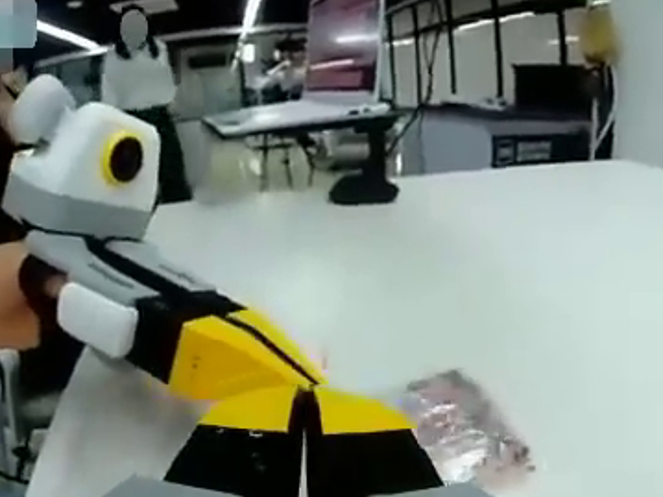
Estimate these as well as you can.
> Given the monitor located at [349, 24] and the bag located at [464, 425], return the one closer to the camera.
the bag
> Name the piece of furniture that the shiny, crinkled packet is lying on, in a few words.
a white table
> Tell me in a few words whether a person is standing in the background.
yes, at the upper left
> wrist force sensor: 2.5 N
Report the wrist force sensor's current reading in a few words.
2.5 N
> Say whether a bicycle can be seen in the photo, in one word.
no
